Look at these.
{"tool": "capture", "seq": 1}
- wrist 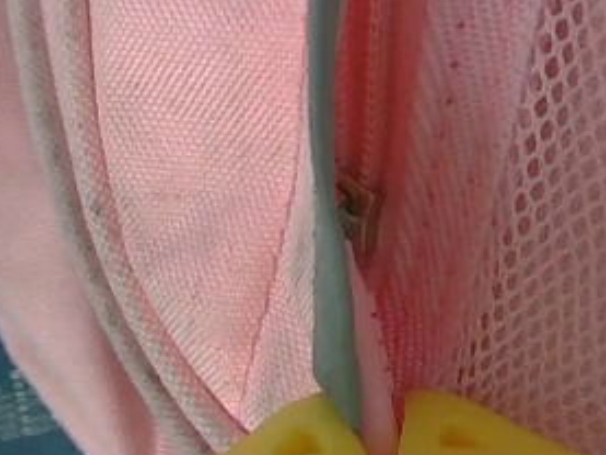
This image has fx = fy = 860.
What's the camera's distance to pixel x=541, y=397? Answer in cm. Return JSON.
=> {"value_cm": 9.8}
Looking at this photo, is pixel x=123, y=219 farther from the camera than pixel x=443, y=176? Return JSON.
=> {"value": true}
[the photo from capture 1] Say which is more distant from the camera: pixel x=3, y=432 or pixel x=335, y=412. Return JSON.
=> {"value": "pixel x=3, y=432"}
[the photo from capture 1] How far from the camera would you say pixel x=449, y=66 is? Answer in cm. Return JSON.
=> {"value_cm": 9.4}
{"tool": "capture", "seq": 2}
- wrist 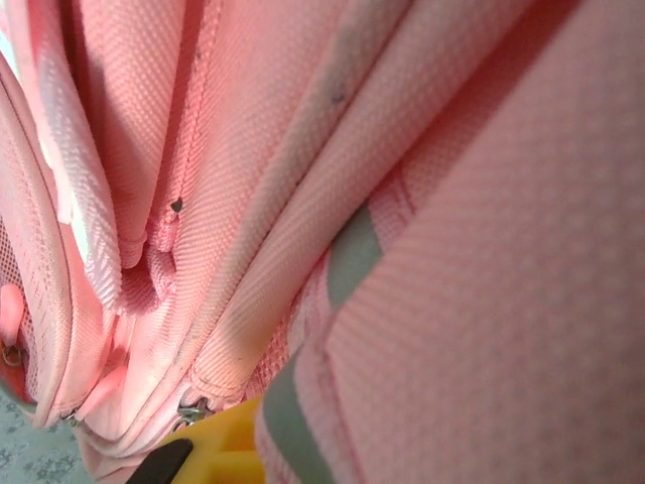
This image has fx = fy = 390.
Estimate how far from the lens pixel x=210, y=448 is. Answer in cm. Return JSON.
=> {"value_cm": 6.1}
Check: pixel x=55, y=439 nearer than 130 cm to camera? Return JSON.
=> {"value": true}
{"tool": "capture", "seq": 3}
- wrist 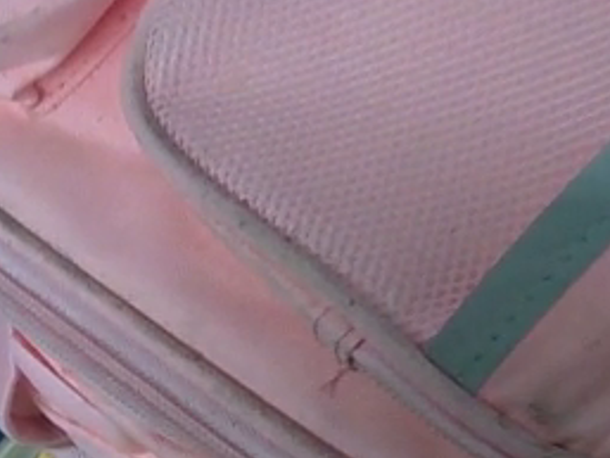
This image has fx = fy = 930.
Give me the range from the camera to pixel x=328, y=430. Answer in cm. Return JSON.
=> {"value_cm": 15.1}
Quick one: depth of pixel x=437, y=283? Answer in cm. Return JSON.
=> {"value_cm": 14.4}
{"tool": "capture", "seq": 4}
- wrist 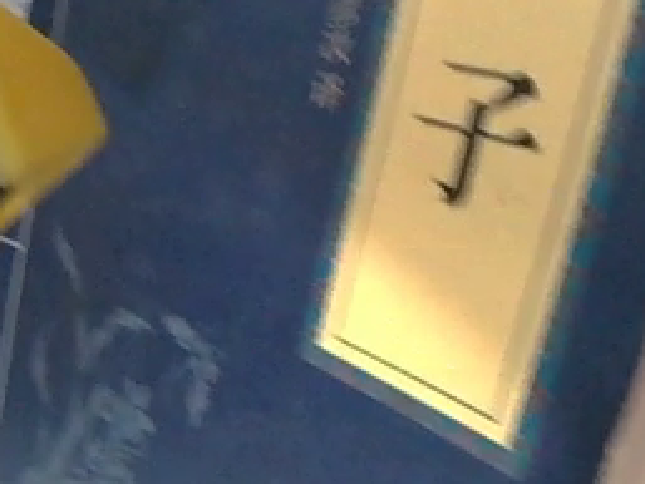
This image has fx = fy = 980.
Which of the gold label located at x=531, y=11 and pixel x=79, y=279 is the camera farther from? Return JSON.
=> {"value": "pixel x=79, y=279"}
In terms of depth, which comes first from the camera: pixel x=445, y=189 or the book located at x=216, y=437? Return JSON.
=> {"value": "pixel x=445, y=189"}
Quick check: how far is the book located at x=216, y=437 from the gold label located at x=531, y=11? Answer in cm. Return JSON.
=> {"value_cm": 8.1}
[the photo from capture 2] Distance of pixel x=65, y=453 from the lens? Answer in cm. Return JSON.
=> {"value_cm": 63.5}
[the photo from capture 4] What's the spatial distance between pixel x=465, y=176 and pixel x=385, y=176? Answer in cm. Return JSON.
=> {"value_cm": 1.2}
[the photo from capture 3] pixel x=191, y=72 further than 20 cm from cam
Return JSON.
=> {"value": false}
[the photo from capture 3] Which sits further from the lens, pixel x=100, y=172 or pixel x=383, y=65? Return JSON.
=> {"value": "pixel x=100, y=172"}
